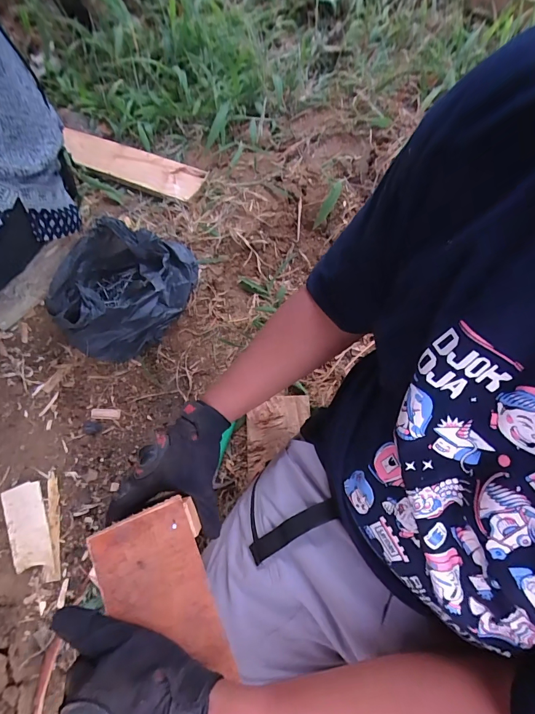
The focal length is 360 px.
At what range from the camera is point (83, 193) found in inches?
35.04

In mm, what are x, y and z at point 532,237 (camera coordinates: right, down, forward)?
(146, -66, 199)

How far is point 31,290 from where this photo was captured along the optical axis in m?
0.74

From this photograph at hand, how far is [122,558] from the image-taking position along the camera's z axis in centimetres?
34.6

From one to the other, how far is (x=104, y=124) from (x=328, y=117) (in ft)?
2.08

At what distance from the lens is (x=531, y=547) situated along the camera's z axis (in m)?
0.23

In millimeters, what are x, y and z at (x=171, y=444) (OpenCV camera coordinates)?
(-115, 106, 437)

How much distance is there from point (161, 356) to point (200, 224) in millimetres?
285

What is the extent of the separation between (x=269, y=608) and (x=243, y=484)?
253 millimetres

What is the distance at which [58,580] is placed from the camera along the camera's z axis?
1.907 ft

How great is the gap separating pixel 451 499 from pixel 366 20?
42.37 inches

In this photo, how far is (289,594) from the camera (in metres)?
0.41

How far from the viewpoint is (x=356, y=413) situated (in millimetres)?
391

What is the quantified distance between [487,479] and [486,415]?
0.147ft

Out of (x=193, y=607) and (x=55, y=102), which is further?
(x=55, y=102)

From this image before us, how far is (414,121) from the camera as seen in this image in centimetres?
72.2

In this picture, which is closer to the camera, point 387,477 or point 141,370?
point 387,477

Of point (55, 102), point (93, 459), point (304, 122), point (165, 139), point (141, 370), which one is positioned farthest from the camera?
point (55, 102)

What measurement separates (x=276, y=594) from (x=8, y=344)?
680 mm

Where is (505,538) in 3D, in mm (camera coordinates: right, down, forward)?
(154, 117, 234)

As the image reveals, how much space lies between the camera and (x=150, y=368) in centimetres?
70.6

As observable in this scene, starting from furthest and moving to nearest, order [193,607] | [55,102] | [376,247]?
[55,102], [193,607], [376,247]
